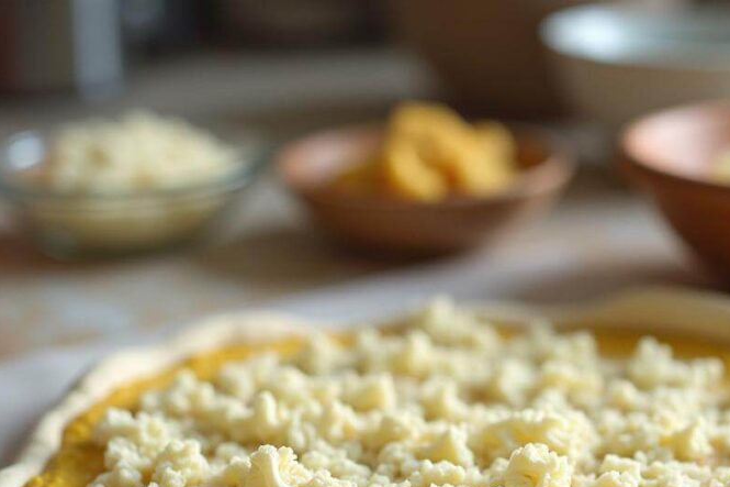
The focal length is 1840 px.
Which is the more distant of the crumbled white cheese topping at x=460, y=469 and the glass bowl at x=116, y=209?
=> glass bowl
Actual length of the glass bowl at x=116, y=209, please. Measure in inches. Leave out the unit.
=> 4.4
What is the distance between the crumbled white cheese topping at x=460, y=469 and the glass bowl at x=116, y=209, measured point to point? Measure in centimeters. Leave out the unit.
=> 28.9
